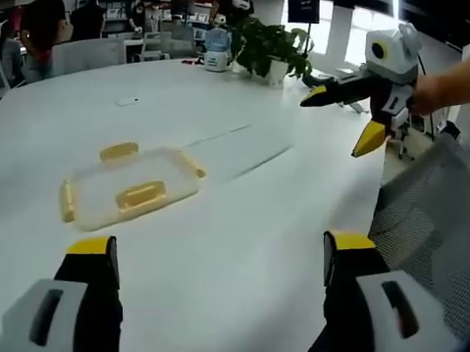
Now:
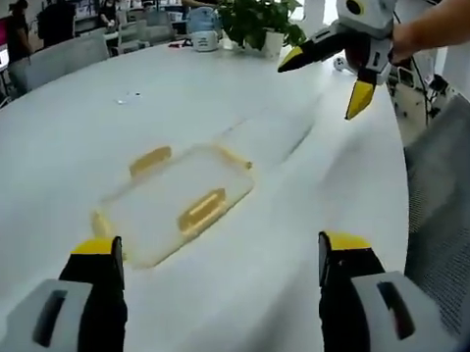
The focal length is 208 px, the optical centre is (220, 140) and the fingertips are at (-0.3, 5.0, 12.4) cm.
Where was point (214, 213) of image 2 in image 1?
[152, 201]
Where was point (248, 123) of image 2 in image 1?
[219, 139]
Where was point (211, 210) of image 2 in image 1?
[149, 198]
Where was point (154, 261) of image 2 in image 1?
[92, 227]
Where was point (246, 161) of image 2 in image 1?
[197, 168]
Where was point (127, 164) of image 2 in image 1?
[99, 150]
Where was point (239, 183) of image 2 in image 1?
[183, 185]
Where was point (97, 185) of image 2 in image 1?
[74, 164]
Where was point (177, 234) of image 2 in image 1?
[115, 210]
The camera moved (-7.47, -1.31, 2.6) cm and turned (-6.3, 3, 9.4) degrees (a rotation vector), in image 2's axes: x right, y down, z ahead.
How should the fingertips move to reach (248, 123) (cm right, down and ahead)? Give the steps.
In image 1: (219, 139)
Lens distortion: small
Corrected for the turn = (219, 139) rotated by (6.3, -3, -9.4) degrees = (206, 117)
Parallax in x = 206 - 248 = -42 px
Pixels from centre = 206 - 220 = -14 px
Depth = (focal length * move right - pixels from centre * move ahead) / parallax = (208 * (-7.47) - (-14) * 2.6) / (-42) = (-1553.76 - (-36.4)) / (-42) = -1517.36 / (-42) = 36.1 cm
Right of the camera ≈ 4.9 cm
Down from the camera ≈ -3.1 cm
Offset = (right, down, depth) - fingertips = (4.9, -3.1, 36.1) - (-0.3, 5.0, 12.4) = (5.2, -8.1, 23.7) cm
Between the fingers? no
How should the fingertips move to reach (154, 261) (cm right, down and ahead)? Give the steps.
In image 1: (92, 227)
Lens distortion: too large to triangulate
Depth by eye ≈ 16.5 cm
Right of the camera ≈ -6.2 cm
Down from the camera ≈ 11.4 cm
Offset = (right, down, depth) - fingertips = (-6.2, 11.4, 16.5) - (-0.3, 5.0, 12.4) = (-5.9, 6.4, 4.1) cm
Between the fingers? no
